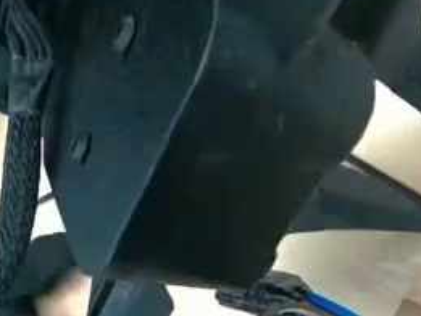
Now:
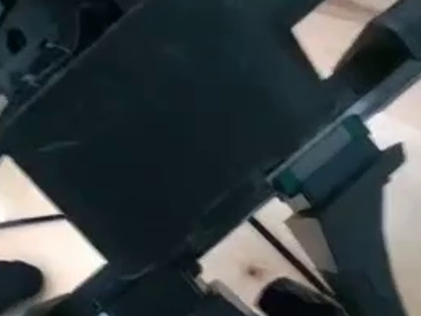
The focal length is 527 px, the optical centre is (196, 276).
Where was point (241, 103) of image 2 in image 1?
moved
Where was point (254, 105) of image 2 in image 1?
moved
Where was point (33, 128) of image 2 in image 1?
moved
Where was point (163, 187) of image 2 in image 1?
moved
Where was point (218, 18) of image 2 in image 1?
moved
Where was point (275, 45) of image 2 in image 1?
moved
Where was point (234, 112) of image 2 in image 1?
moved
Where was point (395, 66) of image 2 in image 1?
moved
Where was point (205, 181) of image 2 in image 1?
moved
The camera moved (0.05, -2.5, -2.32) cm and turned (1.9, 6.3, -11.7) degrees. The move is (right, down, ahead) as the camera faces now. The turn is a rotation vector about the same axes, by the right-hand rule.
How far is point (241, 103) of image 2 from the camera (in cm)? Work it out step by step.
Same point in image 1: it moved, so can't triangulate
Estimated depth ≈ 8.5 cm
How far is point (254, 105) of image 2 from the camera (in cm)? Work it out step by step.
Same point in image 1: it moved, so can't triangulate
Estimated depth ≈ 8.6 cm
